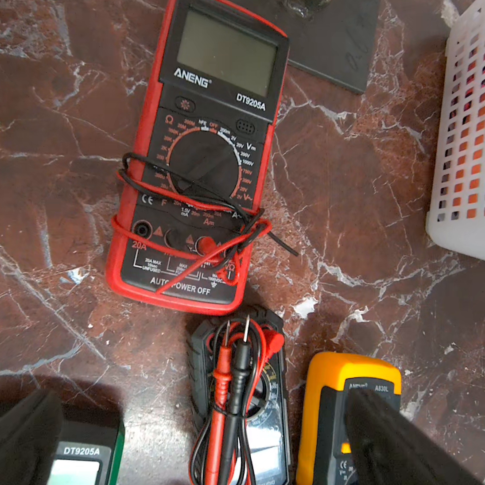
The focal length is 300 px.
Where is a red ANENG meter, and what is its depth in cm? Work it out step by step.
Location: (187, 224)
Opposite edges: (194, 311), (233, 3)
Span in the image = sqrt((233 - 194)^2 + (311 - 3)^2) = 310 px
Physical span ≈ 18.5 cm
Depth = focal length * physical span / span in the image = 300 * 18.5 / 310 = 17.9 cm
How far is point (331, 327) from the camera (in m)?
0.244
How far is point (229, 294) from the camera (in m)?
0.184
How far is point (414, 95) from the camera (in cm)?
26.9
